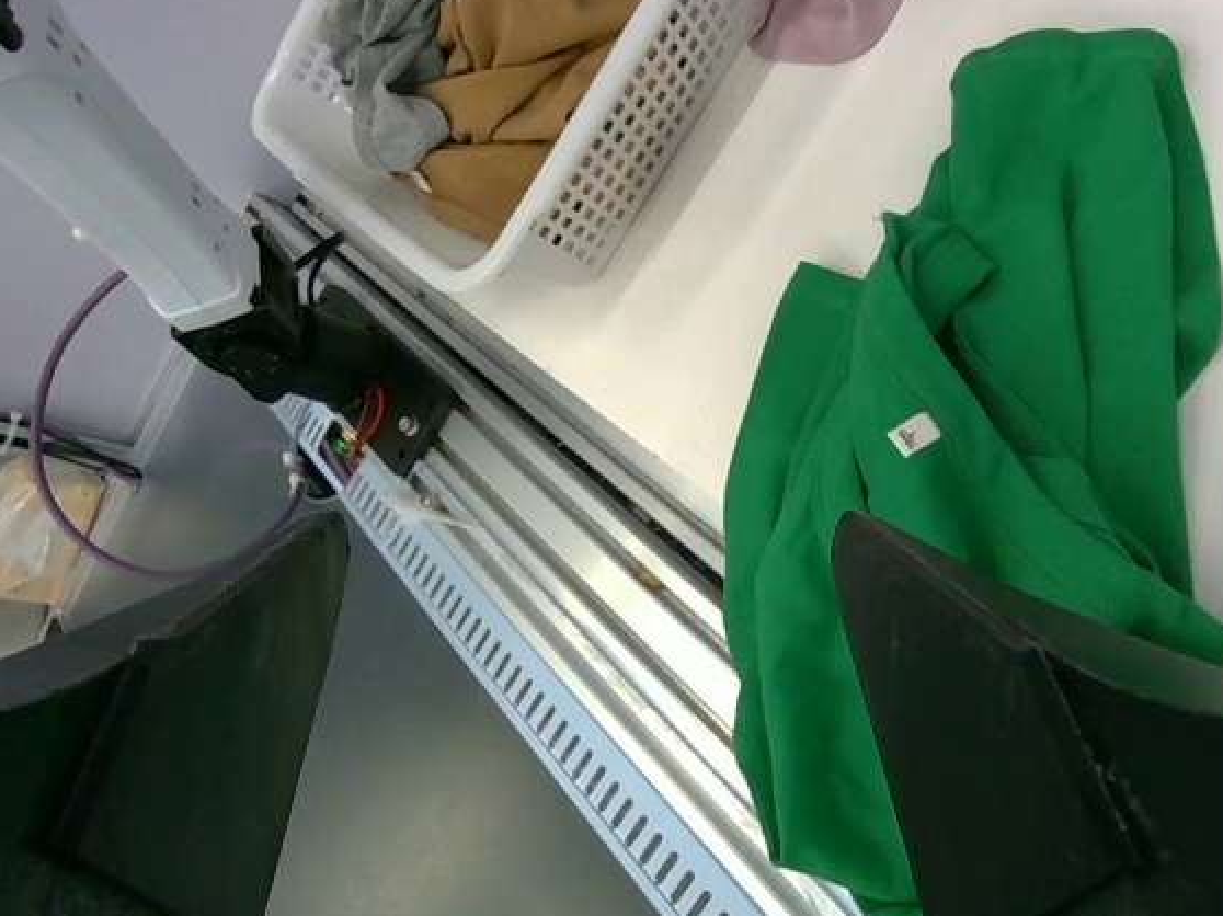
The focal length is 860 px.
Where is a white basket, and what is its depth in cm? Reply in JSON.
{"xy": [689, 27], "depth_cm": 43.8}
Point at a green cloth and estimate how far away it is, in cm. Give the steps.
Pixel: (1039, 307)
Endpoints: (727, 506), (1178, 458)
Apparent size = √((1178 - 727)² + (506 - 458)²) = 454 px
True size ≈ 18.0 cm
Distance from the camera = focal length · true size / apparent size = 860 · 18.0 / 454 = 34.1 cm
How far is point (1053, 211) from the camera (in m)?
0.34
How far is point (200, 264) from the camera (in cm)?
46.0
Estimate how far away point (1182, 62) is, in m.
0.35
